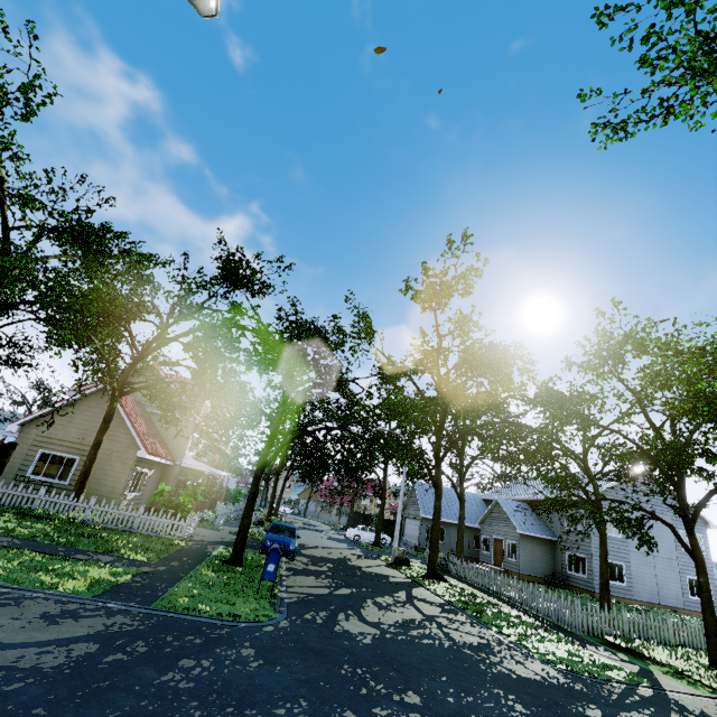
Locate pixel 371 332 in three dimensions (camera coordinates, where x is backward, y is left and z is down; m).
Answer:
(-21.25, -0.76, -1.56)

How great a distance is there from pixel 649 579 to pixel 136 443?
34.7 metres

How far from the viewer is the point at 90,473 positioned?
16500 millimetres

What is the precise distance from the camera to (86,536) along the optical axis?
12.9 metres

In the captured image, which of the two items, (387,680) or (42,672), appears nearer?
(42,672)

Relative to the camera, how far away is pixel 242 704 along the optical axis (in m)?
5.04

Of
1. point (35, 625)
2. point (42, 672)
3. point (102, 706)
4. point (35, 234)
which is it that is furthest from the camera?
point (35, 234)

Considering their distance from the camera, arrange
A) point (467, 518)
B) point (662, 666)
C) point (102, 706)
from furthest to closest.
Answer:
point (467, 518) → point (662, 666) → point (102, 706)

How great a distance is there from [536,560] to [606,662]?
780 inches

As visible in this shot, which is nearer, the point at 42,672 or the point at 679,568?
the point at 42,672

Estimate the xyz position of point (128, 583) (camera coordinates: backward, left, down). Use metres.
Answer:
(-9.18, 5.90, 5.75)

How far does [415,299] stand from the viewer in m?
16.5

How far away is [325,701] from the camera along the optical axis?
5516 millimetres

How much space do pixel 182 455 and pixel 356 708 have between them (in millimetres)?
22454

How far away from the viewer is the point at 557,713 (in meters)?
6.70

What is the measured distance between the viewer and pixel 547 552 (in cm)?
2814

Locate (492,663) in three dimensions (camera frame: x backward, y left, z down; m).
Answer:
(-8.63, -3.22, 7.35)

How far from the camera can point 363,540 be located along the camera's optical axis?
37.7 m

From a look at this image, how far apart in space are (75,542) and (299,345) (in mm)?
9741

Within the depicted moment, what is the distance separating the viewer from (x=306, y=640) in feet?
25.6

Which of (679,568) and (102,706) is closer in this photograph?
(102,706)

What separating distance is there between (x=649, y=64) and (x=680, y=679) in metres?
17.3

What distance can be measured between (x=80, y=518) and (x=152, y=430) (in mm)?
7826
